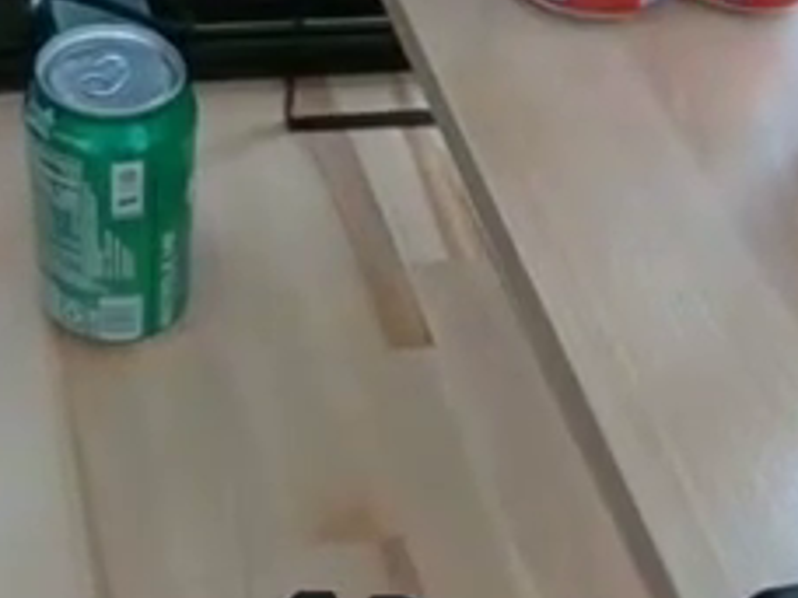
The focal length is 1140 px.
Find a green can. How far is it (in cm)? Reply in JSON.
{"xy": [110, 96], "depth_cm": 40.7}
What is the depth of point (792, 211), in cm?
36.6
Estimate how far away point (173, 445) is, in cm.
46.7
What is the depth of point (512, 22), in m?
0.415
